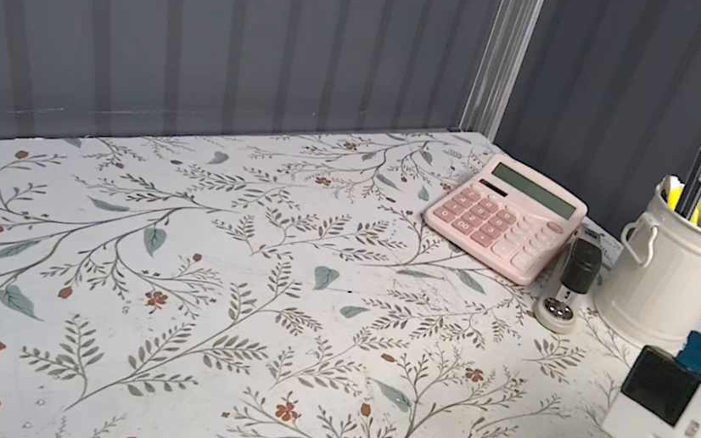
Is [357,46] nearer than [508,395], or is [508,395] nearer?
[508,395]

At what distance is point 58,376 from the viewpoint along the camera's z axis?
0.323 meters

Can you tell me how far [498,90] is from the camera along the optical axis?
0.807 m

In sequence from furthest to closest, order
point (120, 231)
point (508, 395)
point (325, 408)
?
point (120, 231), point (508, 395), point (325, 408)

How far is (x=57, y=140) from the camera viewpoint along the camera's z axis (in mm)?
511

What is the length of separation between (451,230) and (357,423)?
24.4cm

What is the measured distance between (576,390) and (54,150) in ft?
1.419

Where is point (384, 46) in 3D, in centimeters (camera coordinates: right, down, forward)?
(4.6, -17.7, 69.6)

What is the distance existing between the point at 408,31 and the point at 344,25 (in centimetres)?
9.0

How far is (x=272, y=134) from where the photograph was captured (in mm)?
674

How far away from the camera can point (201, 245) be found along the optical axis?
44.4 centimetres

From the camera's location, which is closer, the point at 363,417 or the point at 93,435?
the point at 93,435

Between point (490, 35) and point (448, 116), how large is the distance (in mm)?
111

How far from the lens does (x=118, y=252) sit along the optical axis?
41.6 cm

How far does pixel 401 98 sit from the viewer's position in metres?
0.753

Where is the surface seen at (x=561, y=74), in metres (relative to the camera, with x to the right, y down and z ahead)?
(0.276, -0.171, 0.741)

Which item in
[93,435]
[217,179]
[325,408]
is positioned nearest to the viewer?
[93,435]

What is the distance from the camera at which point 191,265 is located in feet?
1.384

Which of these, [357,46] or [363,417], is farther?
[357,46]

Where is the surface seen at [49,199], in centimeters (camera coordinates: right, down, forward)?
(-20.1, -0.7, 44.8)

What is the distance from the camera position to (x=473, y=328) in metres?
0.436

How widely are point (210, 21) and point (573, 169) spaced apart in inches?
17.81

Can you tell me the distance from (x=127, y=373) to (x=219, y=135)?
342 mm
